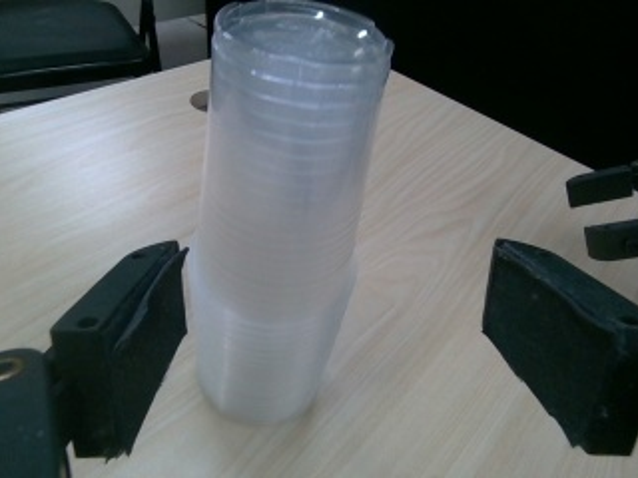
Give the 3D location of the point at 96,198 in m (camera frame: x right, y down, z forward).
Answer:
(-0.170, -0.031, 0.320)

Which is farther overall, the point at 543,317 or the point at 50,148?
the point at 50,148

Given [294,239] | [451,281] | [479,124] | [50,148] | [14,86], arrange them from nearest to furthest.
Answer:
[294,239], [451,281], [50,148], [479,124], [14,86]

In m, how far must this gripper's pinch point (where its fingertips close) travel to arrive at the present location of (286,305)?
0.05

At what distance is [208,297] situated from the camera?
0.17m

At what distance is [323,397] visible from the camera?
0.24 m

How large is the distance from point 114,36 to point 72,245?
94.8 centimetres

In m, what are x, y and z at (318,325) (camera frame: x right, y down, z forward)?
(-0.001, 0.036, 0.180)

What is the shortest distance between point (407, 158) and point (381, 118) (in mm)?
72

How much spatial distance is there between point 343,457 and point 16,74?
102.3cm

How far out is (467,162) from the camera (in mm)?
448

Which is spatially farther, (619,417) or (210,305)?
(210,305)

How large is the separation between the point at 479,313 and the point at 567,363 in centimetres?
24.3

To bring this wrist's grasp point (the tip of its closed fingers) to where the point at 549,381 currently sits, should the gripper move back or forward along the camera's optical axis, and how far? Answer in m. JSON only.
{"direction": "back", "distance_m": 0.032}

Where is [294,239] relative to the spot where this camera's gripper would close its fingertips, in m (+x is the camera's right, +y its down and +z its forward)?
(-0.011, -0.007, 0.030)

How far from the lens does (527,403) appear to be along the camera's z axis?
267 millimetres

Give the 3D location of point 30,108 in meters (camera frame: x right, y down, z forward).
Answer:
(-0.269, -0.122, 0.385)

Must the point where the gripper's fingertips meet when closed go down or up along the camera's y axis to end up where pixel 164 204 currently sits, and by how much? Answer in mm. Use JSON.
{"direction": "up", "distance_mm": 35}

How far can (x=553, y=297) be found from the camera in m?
0.08

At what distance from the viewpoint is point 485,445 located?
243 mm

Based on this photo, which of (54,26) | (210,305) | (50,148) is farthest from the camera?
(54,26)

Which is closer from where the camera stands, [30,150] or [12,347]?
[12,347]

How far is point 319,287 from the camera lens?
16.6cm

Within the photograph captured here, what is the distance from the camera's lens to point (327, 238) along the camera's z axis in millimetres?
153

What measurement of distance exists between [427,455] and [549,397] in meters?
0.17

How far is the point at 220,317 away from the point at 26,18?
3.942ft

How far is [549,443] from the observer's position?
0.25m
